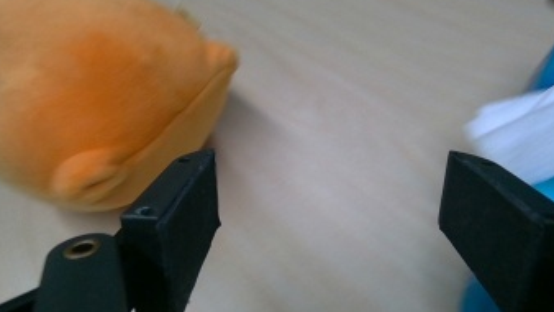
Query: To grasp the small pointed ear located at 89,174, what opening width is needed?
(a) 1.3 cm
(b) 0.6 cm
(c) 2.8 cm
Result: (c) 2.8 cm
